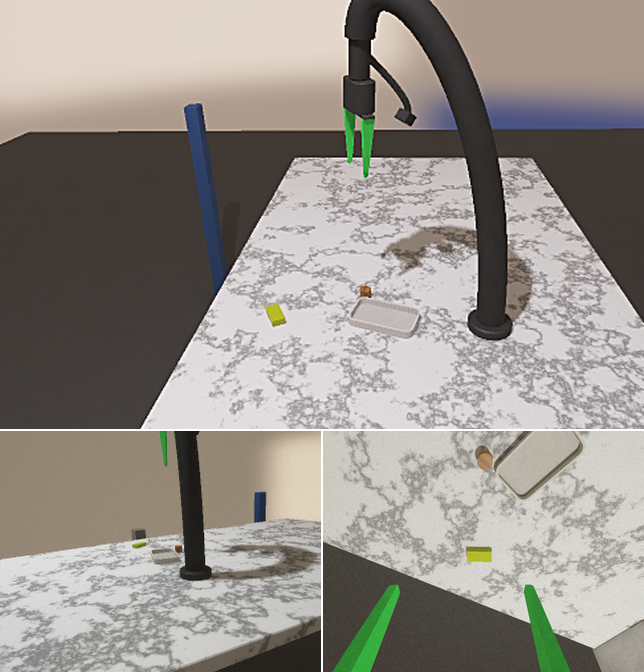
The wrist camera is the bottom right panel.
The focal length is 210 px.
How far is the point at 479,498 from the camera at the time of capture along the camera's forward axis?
16.81 inches

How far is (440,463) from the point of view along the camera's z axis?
1.275 feet

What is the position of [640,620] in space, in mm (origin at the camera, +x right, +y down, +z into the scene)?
(486, 214, 638)

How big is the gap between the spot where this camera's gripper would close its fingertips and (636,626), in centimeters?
74.9

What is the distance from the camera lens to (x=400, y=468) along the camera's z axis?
0.397 metres

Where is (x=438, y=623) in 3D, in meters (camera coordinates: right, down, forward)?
(-0.480, 0.770, 2.201)

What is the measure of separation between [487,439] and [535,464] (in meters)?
0.098

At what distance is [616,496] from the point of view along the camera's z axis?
414 mm

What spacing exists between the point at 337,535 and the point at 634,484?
2.143ft

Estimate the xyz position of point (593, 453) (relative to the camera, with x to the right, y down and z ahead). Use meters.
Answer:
(0.198, -0.177, 0.370)

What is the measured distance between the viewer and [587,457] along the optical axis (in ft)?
1.230

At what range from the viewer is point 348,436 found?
1.206 feet

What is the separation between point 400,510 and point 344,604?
210.7 centimetres

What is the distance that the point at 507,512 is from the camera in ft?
1.450

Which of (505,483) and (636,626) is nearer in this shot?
(505,483)

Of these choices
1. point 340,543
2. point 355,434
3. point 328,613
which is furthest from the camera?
point 328,613

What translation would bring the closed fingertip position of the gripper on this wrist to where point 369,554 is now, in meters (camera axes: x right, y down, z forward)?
(-0.275, -0.016, 0.392)

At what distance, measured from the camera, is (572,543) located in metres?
0.482

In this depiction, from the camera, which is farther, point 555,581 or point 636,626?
point 636,626

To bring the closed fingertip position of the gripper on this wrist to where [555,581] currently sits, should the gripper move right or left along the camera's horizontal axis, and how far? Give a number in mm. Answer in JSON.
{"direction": "right", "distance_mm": 207}

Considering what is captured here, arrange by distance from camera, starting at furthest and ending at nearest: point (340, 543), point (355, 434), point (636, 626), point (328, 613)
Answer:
point (328, 613)
point (636, 626)
point (340, 543)
point (355, 434)

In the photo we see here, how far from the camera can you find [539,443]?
36.1cm

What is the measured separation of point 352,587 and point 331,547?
44.8 cm

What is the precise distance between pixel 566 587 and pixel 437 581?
1.166ft

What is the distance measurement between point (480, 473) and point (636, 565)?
1.465 ft

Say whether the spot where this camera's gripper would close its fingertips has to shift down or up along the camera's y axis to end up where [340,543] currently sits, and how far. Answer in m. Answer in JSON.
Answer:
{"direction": "up", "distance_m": 0.043}
